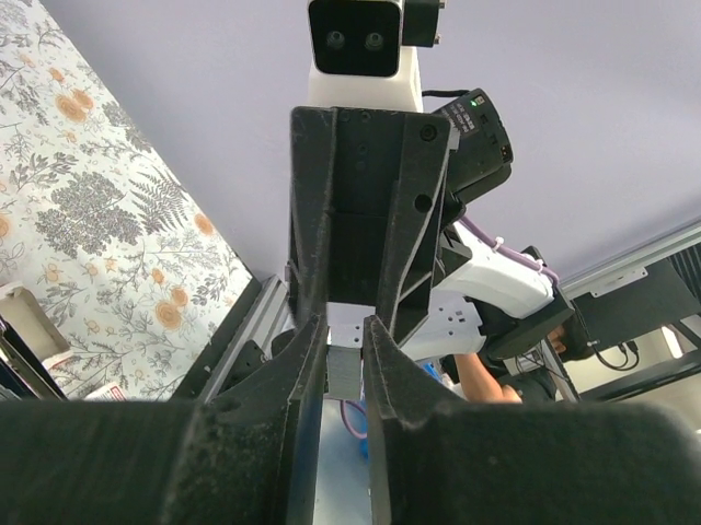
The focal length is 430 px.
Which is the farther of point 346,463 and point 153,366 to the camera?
point 346,463

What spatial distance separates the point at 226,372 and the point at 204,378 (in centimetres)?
3.5

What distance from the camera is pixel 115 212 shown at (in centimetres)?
53.5

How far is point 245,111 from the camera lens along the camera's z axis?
2.343 ft

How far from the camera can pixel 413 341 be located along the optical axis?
523mm

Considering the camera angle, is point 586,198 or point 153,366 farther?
point 586,198

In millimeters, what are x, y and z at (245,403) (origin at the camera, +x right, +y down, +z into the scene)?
(-19, 24, 74)

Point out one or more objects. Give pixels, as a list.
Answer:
- staple strip (345, 377)

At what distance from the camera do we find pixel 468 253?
0.377 m

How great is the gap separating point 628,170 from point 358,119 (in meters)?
0.688

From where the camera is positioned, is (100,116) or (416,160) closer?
(416,160)

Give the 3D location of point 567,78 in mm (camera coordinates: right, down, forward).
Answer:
(330, -292, 648)

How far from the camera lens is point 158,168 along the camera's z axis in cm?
66.5

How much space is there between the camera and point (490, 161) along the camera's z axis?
0.275 metres

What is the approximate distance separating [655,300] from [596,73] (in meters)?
0.520

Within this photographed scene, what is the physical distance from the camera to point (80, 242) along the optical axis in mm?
466

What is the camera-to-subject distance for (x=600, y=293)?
0.906 meters

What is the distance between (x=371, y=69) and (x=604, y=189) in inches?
26.23
